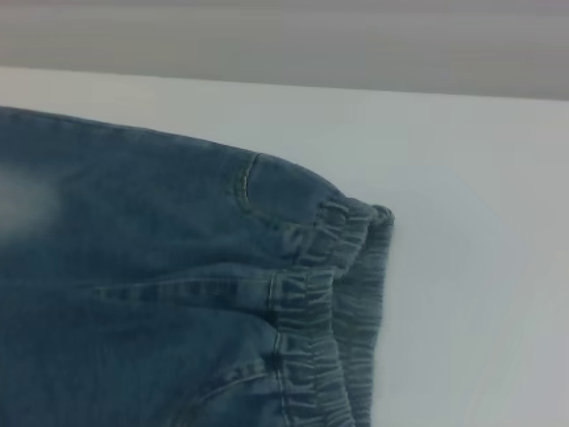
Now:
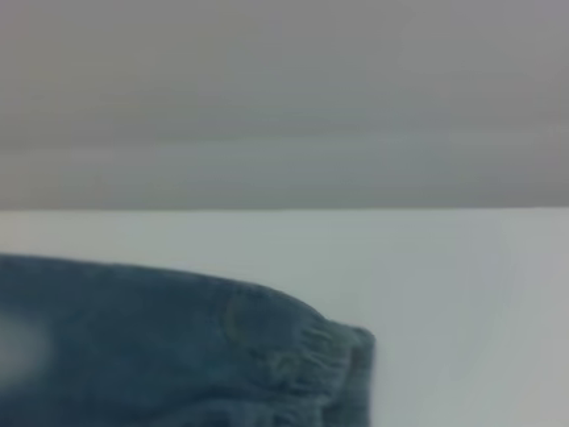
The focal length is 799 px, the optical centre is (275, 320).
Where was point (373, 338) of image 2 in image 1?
[391, 216]
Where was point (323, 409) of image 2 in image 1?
[335, 280]
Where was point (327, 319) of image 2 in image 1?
[345, 195]
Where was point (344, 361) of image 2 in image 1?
[360, 237]
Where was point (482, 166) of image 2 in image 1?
[520, 56]
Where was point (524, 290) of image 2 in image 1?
[554, 180]
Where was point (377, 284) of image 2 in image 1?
[400, 165]
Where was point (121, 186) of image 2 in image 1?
[139, 53]
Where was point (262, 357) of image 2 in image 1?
[275, 227]
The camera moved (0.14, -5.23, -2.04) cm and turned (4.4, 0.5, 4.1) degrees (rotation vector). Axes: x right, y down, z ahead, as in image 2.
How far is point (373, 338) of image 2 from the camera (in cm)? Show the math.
In image 1: (391, 216)
Lens distortion: small
Corrected for the turn = (391, 216) rotated by (-4.4, -0.5, -4.1) degrees = (378, 270)
Shift in y = 270 − 338 = -68 px
Pixels from centre = 270 − 320 = -50 px
Depth = (focal length × move down − pixels from centre × move ahead) / shift = (799 × (-5.23) − (-50) × (-2.04)) / (-68) = (-4178.77 − 102) / (-68) = -4280.77 / (-68) = 63.0 cm
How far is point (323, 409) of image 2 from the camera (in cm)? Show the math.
In image 1: (335, 280)
Lens distortion: small
Corrected for the turn = (335, 280) rotated by (-4.4, -0.5, -4.1) degrees = (327, 337)
Shift in y = 337 − 409 = -72 px
Pixels from centre = 337 − 320 = 17 px
Depth = (focal length × move down − pixels from centre × move ahead) / shift = (799 × (-5.23) − 17 × (-2.04)) / (-72) = (-4178.77 − (-34.68)) / (-72) = -4144.09 / (-72) = 57.6 cm
